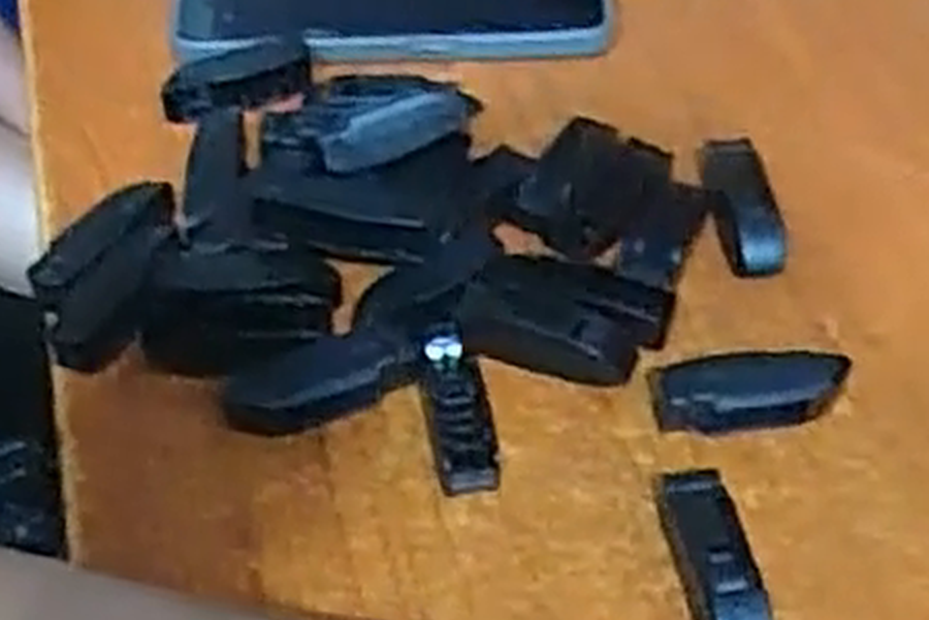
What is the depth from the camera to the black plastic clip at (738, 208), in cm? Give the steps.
Opposite edges: (720, 138), (767, 277)
True size parallel to the image plane ≈ 4.8 cm
Size in the image = √((767 - 720)² + (277 - 138)²) = 147 px
Focal length ≈ 1460 px
Distance = focal length · true size / size in the image = 1460 · 4.8 / 147 = 47.7 cm
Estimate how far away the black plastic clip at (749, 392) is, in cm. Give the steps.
Opposite edges: (651, 401), (847, 381)
True size parallel to the image plane ≈ 5.6 cm
Size in the image = √((847 - 651)² + (401 - 381)²) = 197 px
Distance = focal length · true size / size in the image = 1460 · 5.6 / 197 = 41.5 cm
